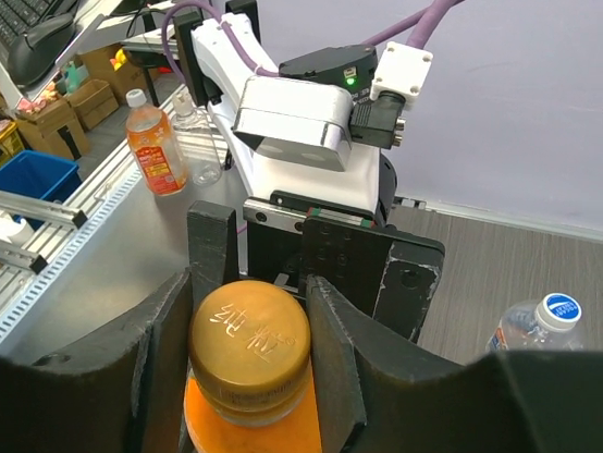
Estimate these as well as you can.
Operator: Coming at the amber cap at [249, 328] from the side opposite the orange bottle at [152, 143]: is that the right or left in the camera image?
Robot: right
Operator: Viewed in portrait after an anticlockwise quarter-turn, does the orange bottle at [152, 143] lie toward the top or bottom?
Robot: bottom
